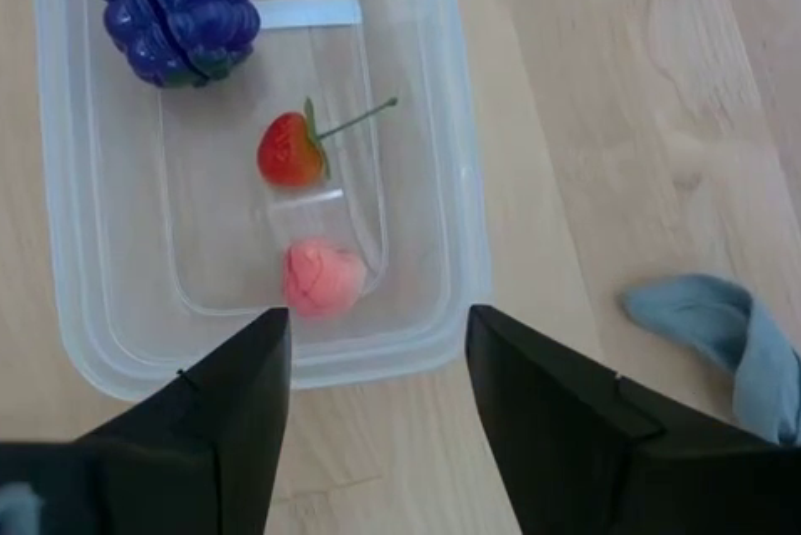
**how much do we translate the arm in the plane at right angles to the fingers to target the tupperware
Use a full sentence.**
In the wrist camera view, aligning the jaws with the tupperware takes a move of 9.0 centimeters to the left and 5.2 centimeters down.

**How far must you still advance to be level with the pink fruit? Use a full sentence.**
The approach-axis offset between the TCP and the pink fruit is 6.8 centimeters.

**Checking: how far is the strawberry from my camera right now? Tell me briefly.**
The strawberry appears at a camera distance of 18.7 centimeters.

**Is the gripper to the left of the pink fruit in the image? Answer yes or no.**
No

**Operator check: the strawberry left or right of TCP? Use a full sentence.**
Relative to the gripper, the strawberry is on the left.

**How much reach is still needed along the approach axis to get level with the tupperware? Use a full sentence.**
Projected onto the approach axis, the distance from the fingertips to the tupperware comes to 7.3 centimeters.

